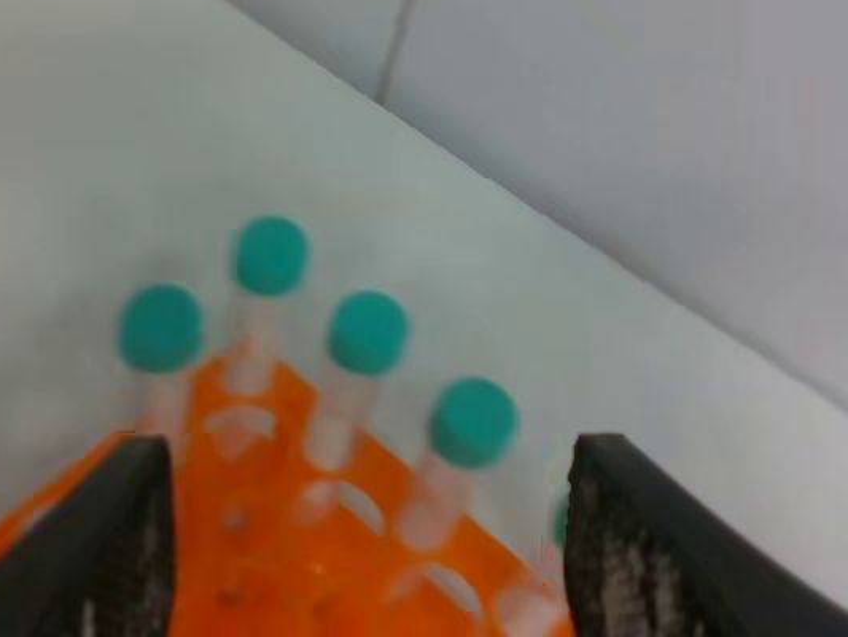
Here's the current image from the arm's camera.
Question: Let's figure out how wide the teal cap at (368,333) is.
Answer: 1.9 centimetres.

